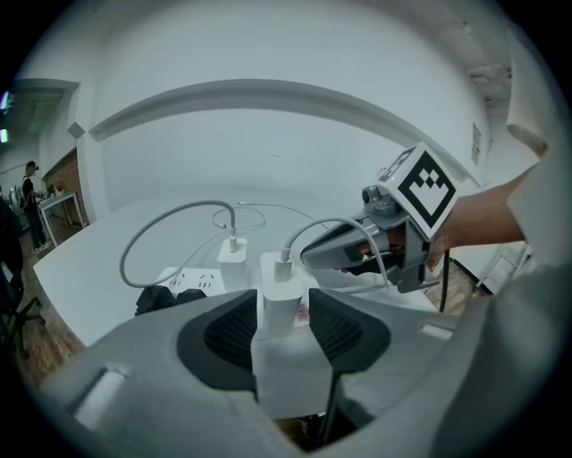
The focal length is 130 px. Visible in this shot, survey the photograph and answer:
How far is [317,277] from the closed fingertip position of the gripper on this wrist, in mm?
147

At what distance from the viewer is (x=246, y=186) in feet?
3.093

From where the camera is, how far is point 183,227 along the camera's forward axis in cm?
32.9

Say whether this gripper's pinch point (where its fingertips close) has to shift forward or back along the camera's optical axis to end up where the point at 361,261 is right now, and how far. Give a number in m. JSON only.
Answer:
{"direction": "forward", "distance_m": 0.026}

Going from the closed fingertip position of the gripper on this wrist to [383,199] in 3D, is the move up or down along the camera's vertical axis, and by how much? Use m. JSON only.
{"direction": "up", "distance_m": 0.085}

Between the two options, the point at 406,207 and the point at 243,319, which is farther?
the point at 406,207

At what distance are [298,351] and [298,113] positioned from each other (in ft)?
3.914

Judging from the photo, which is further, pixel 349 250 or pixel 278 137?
pixel 278 137

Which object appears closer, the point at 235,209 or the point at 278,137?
the point at 235,209

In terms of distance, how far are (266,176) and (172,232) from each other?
82.3 cm

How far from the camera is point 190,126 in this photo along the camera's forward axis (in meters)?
0.790

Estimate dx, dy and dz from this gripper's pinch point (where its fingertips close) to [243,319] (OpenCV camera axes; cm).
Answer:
(-3.3, 0.3, -4.0)

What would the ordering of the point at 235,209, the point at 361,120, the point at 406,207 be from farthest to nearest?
1. the point at 361,120
2. the point at 235,209
3. the point at 406,207

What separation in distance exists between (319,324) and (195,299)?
0.114m

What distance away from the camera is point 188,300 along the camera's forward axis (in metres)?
0.107

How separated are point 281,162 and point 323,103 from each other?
566 millimetres

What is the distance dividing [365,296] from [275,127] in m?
1.089

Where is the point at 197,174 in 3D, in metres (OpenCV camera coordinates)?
(-0.724, -0.422, 0.948)

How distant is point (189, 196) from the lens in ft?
1.999

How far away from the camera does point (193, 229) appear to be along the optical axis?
1.072 feet

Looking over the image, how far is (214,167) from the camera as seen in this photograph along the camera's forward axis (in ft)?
3.085

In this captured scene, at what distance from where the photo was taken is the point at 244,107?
77.6 centimetres

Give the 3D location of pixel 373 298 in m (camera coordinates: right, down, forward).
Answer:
(0.149, 0.123, 0.190)

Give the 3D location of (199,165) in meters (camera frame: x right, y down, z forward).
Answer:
(-0.689, -0.486, 0.923)

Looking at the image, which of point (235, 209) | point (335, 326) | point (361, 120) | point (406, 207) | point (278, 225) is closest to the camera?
point (335, 326)

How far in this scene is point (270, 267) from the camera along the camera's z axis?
114mm

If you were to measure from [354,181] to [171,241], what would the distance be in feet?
4.010
